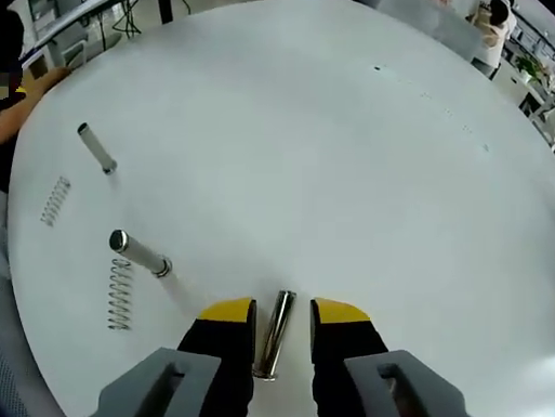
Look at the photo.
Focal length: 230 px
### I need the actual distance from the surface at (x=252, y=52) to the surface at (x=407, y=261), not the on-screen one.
34.2 centimeters

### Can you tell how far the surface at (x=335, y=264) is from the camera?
15.5 centimeters

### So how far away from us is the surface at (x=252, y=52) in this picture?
29.3 centimeters

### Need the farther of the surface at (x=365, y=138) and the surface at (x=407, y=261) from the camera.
the surface at (x=365, y=138)

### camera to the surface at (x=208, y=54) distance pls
28.7 centimeters

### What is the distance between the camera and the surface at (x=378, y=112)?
24.0 centimeters

